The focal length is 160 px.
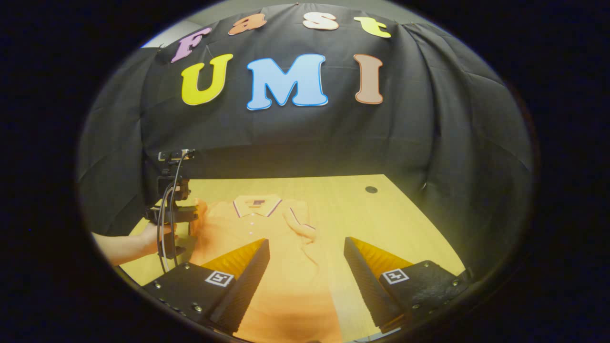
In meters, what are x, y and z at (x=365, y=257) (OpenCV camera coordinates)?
(0.049, 0.075, 0.099)

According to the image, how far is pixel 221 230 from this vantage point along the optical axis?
0.377 m

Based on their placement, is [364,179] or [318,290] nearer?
[318,290]

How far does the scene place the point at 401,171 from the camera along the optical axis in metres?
0.688

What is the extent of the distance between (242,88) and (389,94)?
2.166ft

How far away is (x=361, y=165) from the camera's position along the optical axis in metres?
0.700

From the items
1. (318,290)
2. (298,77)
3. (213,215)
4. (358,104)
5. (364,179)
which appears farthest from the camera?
(364,179)

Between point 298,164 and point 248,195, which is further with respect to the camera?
point 298,164

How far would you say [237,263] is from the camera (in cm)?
8.9

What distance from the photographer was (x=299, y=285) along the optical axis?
9.73 inches

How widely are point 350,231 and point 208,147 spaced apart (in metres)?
0.727

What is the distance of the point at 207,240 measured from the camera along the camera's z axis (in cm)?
33.0

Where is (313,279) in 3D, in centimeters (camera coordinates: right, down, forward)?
(1.8, 25.9, 26.1)

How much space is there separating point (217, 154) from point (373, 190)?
2.420ft

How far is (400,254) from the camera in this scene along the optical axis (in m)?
0.293

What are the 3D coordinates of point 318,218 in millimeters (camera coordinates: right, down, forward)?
(42, 149, 455)

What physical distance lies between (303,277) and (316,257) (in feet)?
0.221

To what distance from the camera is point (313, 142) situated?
2.116ft

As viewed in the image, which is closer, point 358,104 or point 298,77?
point 298,77

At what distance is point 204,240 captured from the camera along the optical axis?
32.8cm

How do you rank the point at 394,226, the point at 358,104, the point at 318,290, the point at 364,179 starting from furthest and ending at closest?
the point at 364,179 → the point at 358,104 → the point at 394,226 → the point at 318,290

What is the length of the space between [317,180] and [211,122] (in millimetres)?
591

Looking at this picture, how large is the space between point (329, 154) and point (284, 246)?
479 millimetres
